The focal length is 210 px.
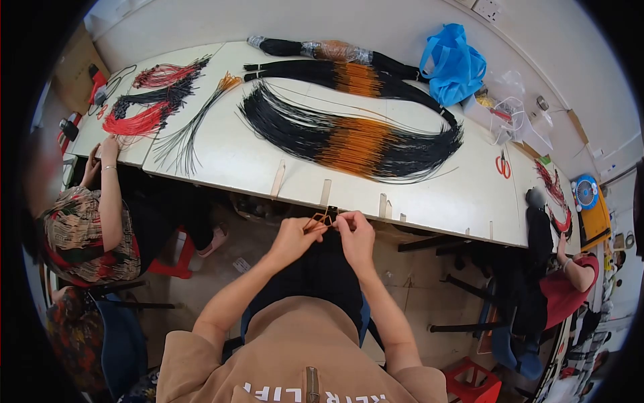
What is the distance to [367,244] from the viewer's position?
370 mm

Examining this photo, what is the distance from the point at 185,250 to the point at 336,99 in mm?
1045

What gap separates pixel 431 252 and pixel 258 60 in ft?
4.507

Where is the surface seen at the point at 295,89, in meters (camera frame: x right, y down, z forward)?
(-0.116, -0.333, 0.495)

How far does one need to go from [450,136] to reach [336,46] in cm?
44.7

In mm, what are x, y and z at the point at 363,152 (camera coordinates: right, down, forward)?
(58, -127, 453)

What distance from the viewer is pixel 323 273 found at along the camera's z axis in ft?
1.816

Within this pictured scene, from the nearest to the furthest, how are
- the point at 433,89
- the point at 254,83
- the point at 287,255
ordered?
the point at 287,255 < the point at 254,83 < the point at 433,89

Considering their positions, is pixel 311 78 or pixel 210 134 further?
pixel 311 78

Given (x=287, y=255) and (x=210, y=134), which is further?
(x=210, y=134)

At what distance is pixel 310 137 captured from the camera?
0.447 meters

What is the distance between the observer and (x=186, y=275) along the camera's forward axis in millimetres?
944

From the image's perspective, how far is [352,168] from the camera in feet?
1.455

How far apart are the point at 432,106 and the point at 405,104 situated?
0.108 meters

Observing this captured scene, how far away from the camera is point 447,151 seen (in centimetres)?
51.1

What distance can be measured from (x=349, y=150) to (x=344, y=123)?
86mm

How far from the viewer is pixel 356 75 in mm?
516

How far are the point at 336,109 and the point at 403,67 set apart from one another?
0.329 m

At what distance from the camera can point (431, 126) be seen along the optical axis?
1.751ft

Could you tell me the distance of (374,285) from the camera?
0.357 meters

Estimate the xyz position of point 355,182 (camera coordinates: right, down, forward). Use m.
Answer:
(0.041, -0.056, 0.442)

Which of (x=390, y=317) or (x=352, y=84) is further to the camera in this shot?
(x=352, y=84)

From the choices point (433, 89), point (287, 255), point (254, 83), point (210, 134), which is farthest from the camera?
point (433, 89)
